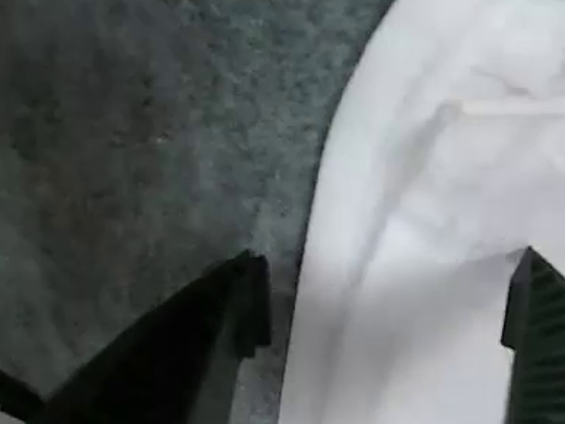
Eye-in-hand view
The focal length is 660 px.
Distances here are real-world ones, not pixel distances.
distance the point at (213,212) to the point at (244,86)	1 inch.
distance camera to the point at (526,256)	5 inches.
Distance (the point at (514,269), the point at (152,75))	3 inches.
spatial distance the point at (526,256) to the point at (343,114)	2 inches.
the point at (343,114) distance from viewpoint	5 inches.
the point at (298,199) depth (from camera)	5 inches.
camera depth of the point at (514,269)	5 inches.
